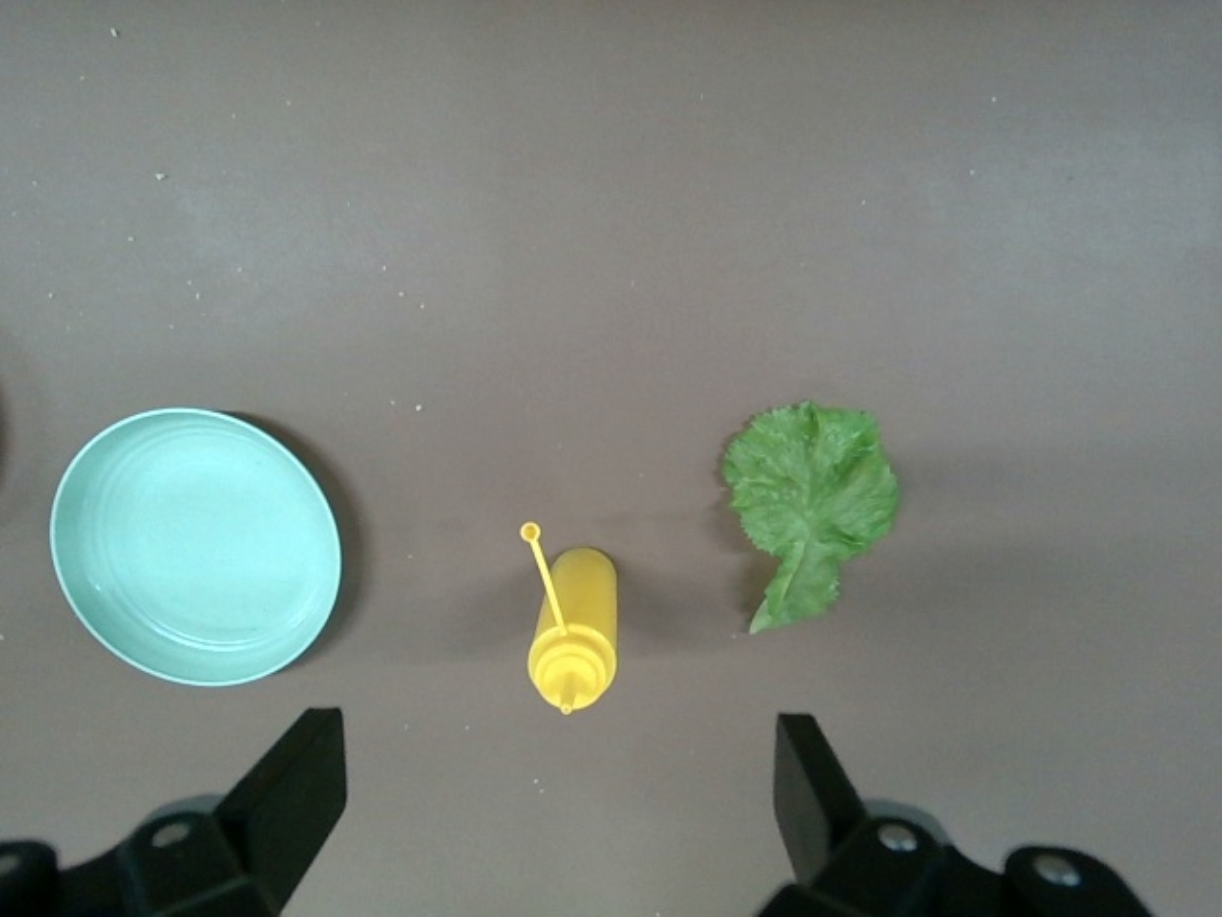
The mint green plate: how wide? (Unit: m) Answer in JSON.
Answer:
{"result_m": 0.196}
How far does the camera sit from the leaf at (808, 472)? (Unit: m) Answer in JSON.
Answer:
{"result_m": 0.506}
